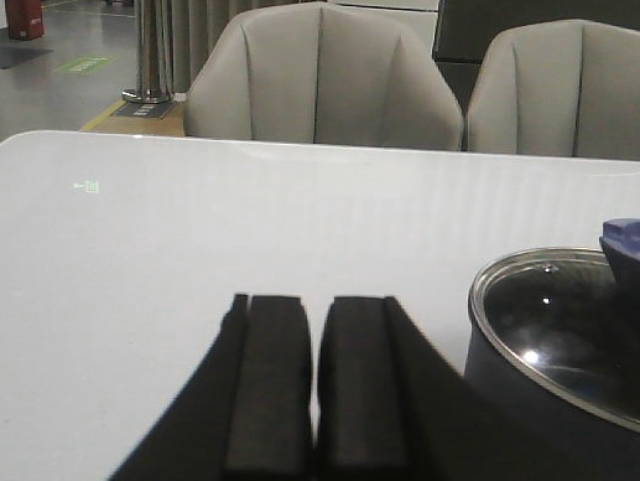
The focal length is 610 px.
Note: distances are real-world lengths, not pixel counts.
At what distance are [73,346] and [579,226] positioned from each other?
1.711 feet

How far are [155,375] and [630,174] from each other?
2.336ft

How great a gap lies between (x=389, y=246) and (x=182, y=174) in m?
0.28

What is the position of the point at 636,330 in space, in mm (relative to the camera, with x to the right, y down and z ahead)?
(158, 44, 311)

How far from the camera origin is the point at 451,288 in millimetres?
529

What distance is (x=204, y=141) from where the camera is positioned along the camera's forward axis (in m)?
0.84

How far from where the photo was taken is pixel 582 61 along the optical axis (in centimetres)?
114.5

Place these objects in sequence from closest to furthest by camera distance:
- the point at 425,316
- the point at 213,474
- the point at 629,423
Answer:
the point at 213,474, the point at 629,423, the point at 425,316

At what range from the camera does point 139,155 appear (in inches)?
29.95

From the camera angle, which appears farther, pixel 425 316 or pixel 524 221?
pixel 524 221

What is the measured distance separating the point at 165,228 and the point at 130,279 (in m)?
0.10

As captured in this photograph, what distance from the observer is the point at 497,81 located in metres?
1.08

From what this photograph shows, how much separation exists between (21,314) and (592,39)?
1.10 meters

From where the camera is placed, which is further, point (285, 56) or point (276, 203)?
point (285, 56)

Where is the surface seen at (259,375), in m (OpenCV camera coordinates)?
(-0.009, 0.019, 0.088)

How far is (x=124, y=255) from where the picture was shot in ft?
1.78

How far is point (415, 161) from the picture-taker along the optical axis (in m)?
0.83

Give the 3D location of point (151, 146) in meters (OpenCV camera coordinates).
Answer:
(-0.222, -0.123, 0.794)

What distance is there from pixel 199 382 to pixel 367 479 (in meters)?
0.03

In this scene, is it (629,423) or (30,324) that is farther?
(30,324)

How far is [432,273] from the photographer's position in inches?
21.65

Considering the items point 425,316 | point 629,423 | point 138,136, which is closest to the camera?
point 629,423

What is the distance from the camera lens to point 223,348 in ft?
0.30
